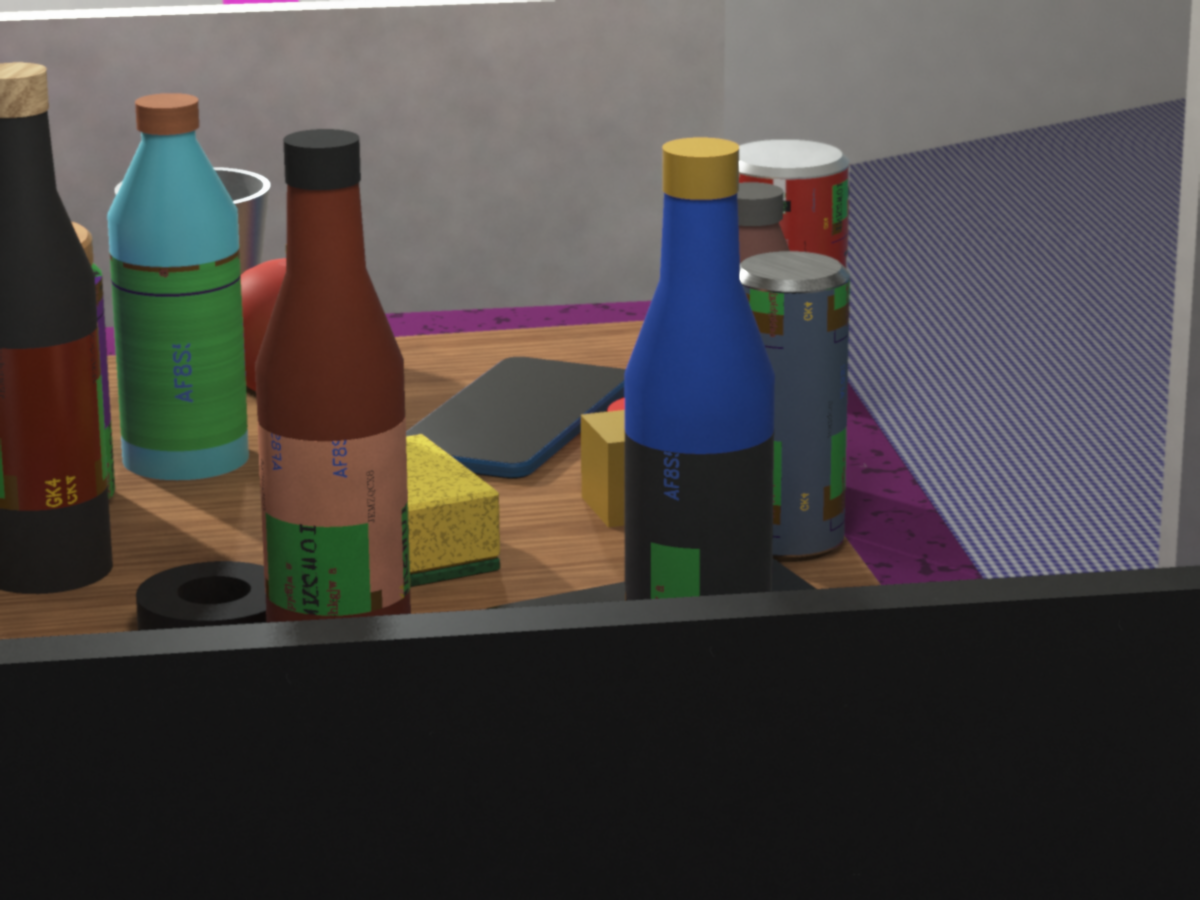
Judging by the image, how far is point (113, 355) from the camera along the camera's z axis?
1.719 metres

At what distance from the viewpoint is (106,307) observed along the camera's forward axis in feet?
6.693

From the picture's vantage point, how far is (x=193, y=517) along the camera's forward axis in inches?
58.59

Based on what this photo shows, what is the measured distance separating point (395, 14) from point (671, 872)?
3.421 feet

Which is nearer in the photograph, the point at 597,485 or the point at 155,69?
the point at 597,485

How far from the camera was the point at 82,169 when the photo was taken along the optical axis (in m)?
2.007

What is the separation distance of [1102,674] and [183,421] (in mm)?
603

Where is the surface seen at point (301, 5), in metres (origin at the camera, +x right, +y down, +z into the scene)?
(-0.190, -0.283, 2.003)

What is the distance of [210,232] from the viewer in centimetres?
150.1

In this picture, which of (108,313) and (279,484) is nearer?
(279,484)

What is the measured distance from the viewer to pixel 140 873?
3.387 feet

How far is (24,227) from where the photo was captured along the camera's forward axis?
135.3 cm

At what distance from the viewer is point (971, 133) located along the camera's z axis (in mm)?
5658

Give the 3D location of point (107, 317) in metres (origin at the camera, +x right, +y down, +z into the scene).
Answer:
(-0.320, -0.086, 2.042)

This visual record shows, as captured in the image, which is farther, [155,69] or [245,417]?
[155,69]

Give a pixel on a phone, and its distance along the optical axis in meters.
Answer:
[520, 414], 1.599 meters

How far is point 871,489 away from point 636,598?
27.9 centimetres

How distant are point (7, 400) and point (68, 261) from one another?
6.6cm
